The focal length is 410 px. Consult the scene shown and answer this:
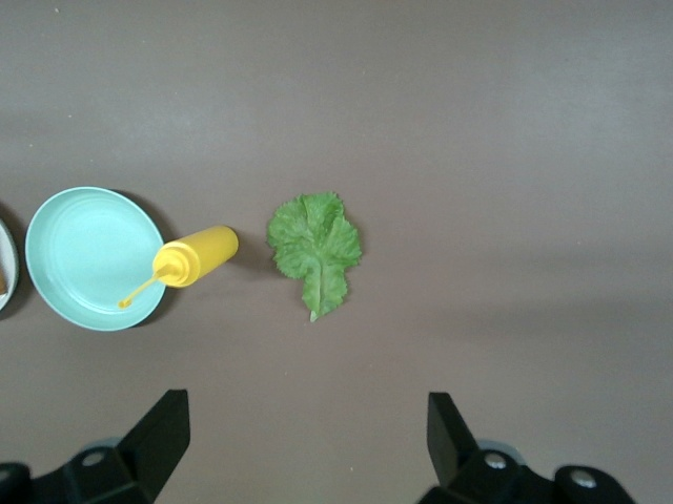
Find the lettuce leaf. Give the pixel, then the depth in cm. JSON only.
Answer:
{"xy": [314, 244], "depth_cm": 52.5}

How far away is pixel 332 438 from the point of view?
596mm

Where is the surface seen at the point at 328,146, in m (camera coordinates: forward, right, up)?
(0.512, -0.013, 0.135)

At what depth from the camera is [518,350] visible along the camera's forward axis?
21.49 inches

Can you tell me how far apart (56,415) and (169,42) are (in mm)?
578

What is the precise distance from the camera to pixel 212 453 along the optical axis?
0.618 m

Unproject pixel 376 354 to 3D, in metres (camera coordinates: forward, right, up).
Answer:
(0.563, 0.052, -0.139)

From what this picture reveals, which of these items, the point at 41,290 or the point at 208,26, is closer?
the point at 208,26

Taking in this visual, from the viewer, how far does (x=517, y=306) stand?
534mm

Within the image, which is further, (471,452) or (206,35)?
(206,35)

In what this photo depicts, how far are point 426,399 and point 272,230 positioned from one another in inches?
12.51

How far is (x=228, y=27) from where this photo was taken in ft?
1.620

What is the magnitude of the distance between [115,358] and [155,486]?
0.558 m

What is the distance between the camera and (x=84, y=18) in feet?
1.657

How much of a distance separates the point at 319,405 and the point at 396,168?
1.151 feet

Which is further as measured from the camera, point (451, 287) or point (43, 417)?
point (43, 417)

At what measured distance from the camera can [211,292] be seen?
0.565m

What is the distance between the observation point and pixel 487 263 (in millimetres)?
525
